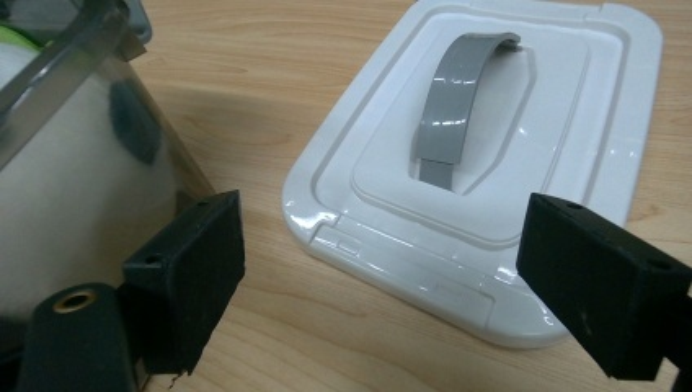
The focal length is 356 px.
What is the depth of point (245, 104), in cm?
27.3
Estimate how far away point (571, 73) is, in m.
0.224
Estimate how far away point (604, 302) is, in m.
0.069
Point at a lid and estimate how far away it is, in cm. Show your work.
Location: (490, 164)
Opposite edges: (357, 75), (629, 209)
Size in the image = sqrt((629 - 357)^2 + (209 - 75)^2) = 303 px
Physical size ≈ 17.6 cm
Distance = focal length * physical size / size in the image = 356 * 17.6 / 303 = 20.7 cm
